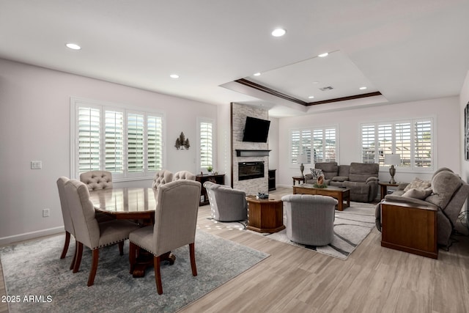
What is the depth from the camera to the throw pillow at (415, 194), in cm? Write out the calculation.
Edge pixels: (403, 193), (430, 194)
Actual span across the view ≈ 36.7 cm
Span in the image = √((430 − 403)² + (194 − 193)²) = 27 px
Focal length ≈ 240 px
Distance from the camera = focal length × actual span ÷ span in the image = 240 × 36.7 ÷ 27 = 326.2 cm
